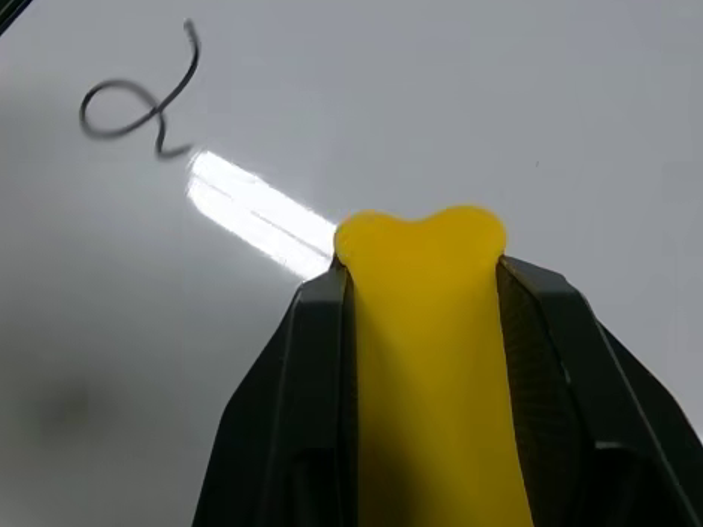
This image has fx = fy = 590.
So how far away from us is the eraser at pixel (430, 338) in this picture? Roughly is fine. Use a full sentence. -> The distance between the lens and the eraser at pixel (430, 338) is 9 centimeters.
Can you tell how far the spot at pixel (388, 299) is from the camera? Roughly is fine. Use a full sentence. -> The range from the camera to the spot at pixel (388, 299) is 10 centimeters.
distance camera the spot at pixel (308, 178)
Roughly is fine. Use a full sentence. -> The estimated depth of the spot at pixel (308, 178) from the camera is 14 centimeters.
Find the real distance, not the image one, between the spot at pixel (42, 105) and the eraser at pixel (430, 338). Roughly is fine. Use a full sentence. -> The eraser at pixel (430, 338) lies at a distance from the spot at pixel (42, 105) of about 13 centimeters.
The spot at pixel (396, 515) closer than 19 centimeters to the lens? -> yes
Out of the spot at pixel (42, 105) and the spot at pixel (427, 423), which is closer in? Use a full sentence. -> Out of the spot at pixel (42, 105) and the spot at pixel (427, 423), closest to the camera is the spot at pixel (427, 423).
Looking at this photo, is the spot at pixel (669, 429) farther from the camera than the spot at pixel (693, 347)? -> no
